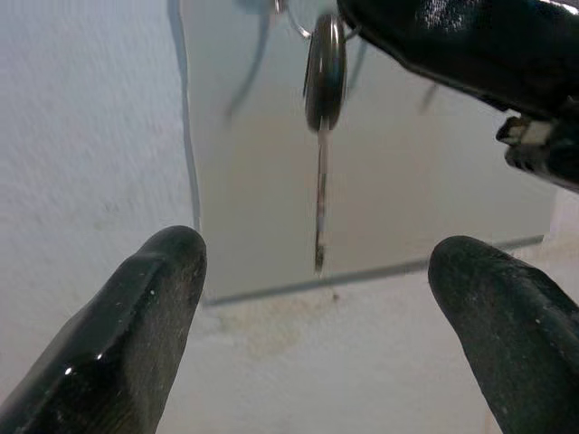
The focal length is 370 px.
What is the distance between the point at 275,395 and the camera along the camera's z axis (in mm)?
274

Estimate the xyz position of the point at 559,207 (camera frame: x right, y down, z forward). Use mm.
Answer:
(224, -5, 313)

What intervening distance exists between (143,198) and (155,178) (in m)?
0.013

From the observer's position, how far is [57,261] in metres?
0.198

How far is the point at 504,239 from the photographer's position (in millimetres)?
303

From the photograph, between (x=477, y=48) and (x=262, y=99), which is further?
(x=262, y=99)

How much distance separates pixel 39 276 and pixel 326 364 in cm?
20.0

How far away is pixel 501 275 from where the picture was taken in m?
0.075

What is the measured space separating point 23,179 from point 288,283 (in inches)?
6.32

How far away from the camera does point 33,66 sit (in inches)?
6.67

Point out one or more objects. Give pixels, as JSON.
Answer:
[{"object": "key", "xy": [323, 164]}]

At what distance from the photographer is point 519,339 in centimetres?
6.7

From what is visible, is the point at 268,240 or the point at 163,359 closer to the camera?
the point at 163,359

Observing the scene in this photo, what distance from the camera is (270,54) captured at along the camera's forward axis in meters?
0.200

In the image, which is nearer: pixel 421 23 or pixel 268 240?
pixel 421 23

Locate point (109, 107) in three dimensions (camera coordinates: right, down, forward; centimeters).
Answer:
(-9.4, -5.4, 18.5)

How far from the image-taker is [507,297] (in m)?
0.071

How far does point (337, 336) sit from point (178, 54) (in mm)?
216
